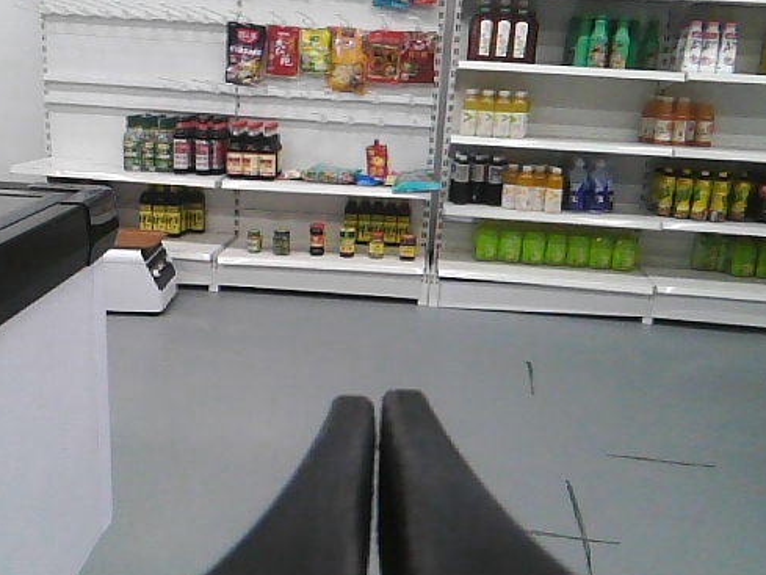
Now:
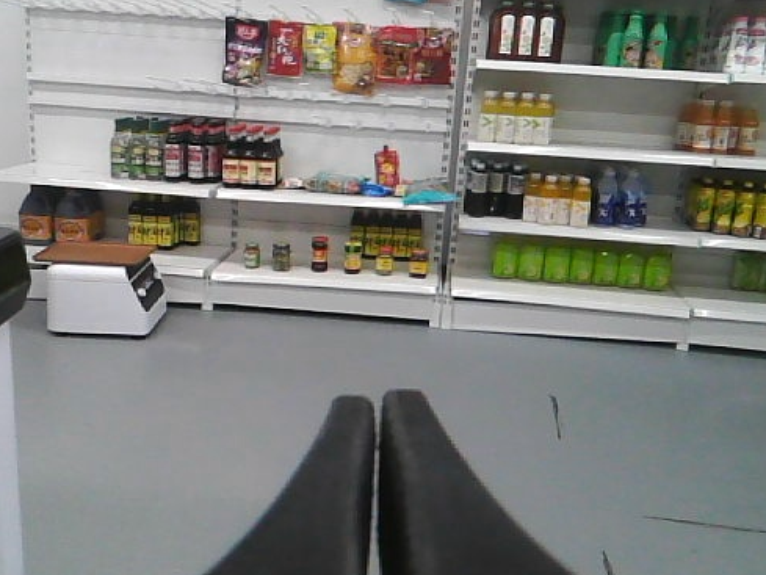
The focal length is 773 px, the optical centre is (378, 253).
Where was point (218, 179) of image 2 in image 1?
[222, 171]
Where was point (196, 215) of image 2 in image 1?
[202, 205]
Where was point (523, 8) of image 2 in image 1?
[500, 14]
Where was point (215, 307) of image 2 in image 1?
[221, 289]
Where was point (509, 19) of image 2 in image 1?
[487, 24]
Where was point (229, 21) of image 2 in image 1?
[231, 25]
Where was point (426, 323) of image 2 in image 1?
[415, 302]
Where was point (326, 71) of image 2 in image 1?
[321, 71]
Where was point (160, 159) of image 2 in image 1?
[169, 152]
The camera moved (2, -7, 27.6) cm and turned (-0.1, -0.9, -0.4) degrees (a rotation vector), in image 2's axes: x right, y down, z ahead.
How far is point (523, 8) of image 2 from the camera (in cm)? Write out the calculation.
Same point in image 1: (500, 14)
Lens distortion: small
Without the rotation = (500, 14) rotated by (0.1, 0.9, 0.4) degrees = (514, 13)
Disparity in x = 514 - 523 = -9 px, too small to triangulate
Depth by eye ~ 276.7 cm
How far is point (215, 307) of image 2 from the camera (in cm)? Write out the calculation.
Same point in image 1: (221, 289)
Lens distortion: small
Without the rotation = (221, 289) rotated by (0.1, 0.9, 0.4) degrees = (233, 286)
Disparity in y = 286 - 307 = -21 px
Pixels from centre = 286 - 253 = 33 px
Depth = (focal length * move down - pixels from centre * move ahead) / disparity = (773 * (-7) - 33 * 27.6) / (-21) = (-5411 - 910.8) / (-21) = -6321.8 / (-21) = 301.0 cm
